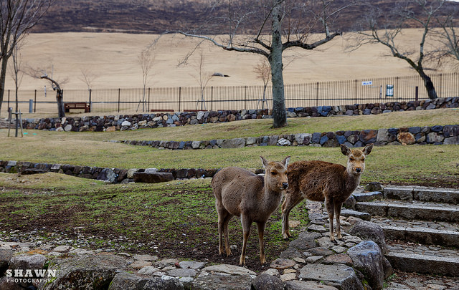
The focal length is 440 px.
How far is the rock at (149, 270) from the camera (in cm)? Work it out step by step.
Opposite edges: (138, 270), (158, 270)
Actual span ≈ 25.0 cm
Span in pixels = 158 − 138 = 20 px
Distance from the camera = focal length × actual span / span in pixels = 440 × 25.0 / 20 = 550.0 cm
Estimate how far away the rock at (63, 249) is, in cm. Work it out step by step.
Opposite edges: (53, 249), (71, 248)
Actual span ≈ 28.4 cm
Span in pixels = √((71 − 53)² + (249 − 248)²) = 18 px
Distance from the camera = focal length × actual span / span in pixels = 440 × 28.4 / 18 = 694.2 cm
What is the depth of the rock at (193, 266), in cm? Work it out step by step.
Opposite edges: (178, 263), (204, 265)
Actual span ≈ 33.5 cm
Span in pixels = √((204 − 178)² + (265 − 263)²) = 26 px
Distance from the camera = focal length × actual span / span in pixels = 440 × 33.5 / 26 = 566.9 cm
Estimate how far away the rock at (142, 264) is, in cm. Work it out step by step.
Opposite edges: (132, 268), (150, 261)
Actual span ≈ 25.3 cm
Span in pixels = √((150 − 132)² + (268 − 261)²) = 19 px
Distance from the camera = focal length × actual span / span in pixels = 440 × 25.3 / 19 = 585.9 cm
